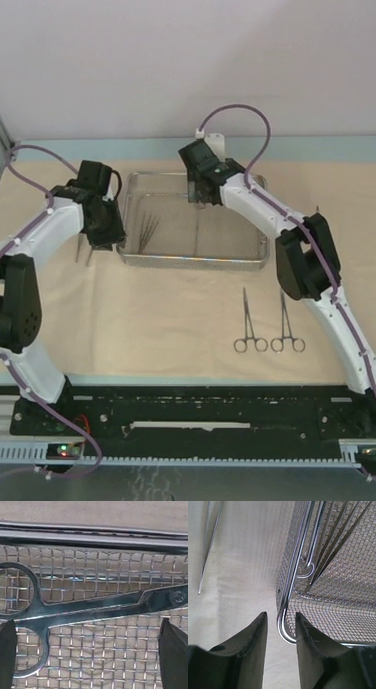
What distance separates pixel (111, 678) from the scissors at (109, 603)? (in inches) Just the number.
1.4

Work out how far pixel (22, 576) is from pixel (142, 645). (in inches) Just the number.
2.5

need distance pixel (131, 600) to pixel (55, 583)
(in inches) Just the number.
1.4

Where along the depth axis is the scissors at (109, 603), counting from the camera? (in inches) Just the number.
6.7

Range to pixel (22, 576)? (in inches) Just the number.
6.7

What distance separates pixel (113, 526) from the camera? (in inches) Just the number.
6.7

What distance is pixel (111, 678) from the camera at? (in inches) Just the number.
7.1

